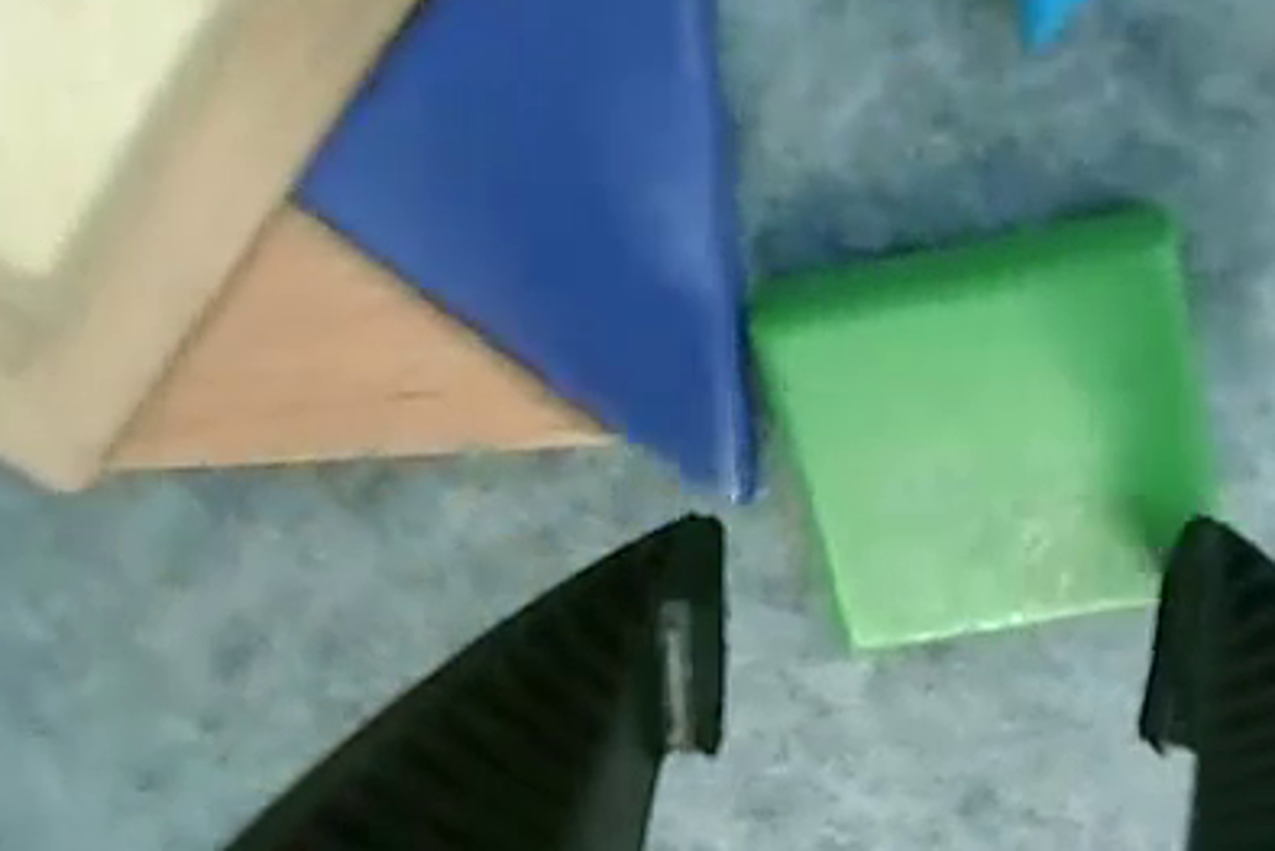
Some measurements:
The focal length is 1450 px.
How far should the jaws open to grab the green square?
About 0.034 metres.
Let me know the depth of the dark blue triangle at (561, 143).
About 0.113 metres.
Where along the depth axis is the wood-coloured triangle at (347, 380), counting from the camera?
About 0.123 metres.
